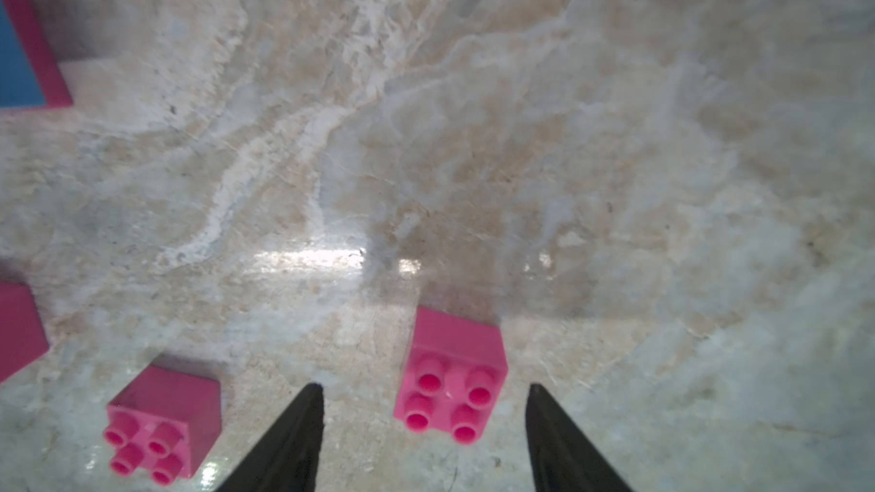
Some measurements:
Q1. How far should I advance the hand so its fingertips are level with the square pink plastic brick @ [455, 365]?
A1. 9 mm

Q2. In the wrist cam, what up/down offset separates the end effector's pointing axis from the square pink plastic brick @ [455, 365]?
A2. 3 mm up

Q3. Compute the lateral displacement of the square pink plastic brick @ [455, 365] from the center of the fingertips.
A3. 7 mm right

